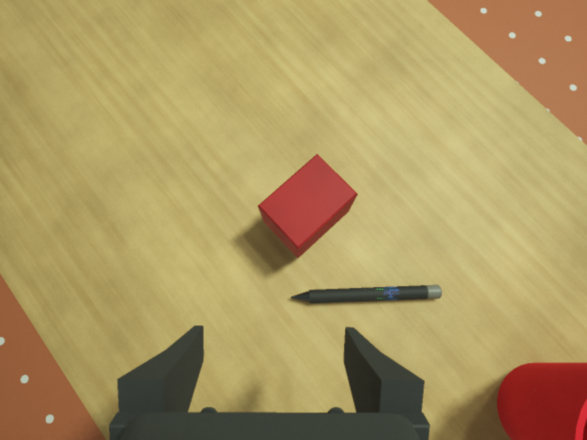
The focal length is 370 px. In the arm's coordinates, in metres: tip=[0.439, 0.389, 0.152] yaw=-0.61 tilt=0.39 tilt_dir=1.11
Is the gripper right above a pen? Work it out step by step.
Pen: at (371, 294)
Where the gripper would land: (283, 329)
Offset right in the picture ~ 0.059 m
Offset up in the picture ~ 0.024 m
Picture right, in the arm's axes = (cos(yaw), sin(yaw)) = (cos(-0.61), sin(-0.61)) = (0.820, -0.573)
Picture up, in the arm's axes = (-sin(yaw), cos(yaw)) = (0.573, 0.820)
Move = offset right * picture right + offset up * picture up = 0.059 * (0.820, -0.573) + 0.024 * (0.573, 0.820) = (0.062, -0.014) m
Goal = tip + move = (0.439, 0.389) + (0.062, -0.014) = (0.501, 0.375) m
Length of the move = sqrt(0.062**2 + (-0.014)**2) = 0.064 m
Lined up (within 0.02 m)? 0.064 >= 0.02, so no
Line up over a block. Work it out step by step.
Block: at (307, 205)
Where the gripper would land: (283, 329)
Offset right in the picture ~ 0.015 m
Offset up in the picture ~ 0.075 m
Picture right, in the arm's axes = (cos(yaw), sin(yaw)) = (cos(-0.61), sin(-0.61)) = (0.820, -0.573)
Picture up, in the arm's axes = (-sin(yaw), cos(yaw)) = (0.573, 0.820)
Move = offset right * picture right + offset up * picture up = 0.015 * (0.820, -0.573) + 0.075 * (0.573, 0.820) = (0.055, 0.053) m
Goal = tip + move = (0.439, 0.389) + (0.055, 0.053) = (0.494, 0.442) m
Length of the move = sqrt(0.055**2 + 0.053**2) = 0.076 m
Lined up already (within 0.02 m)? 0.076 >= 0.02, so no
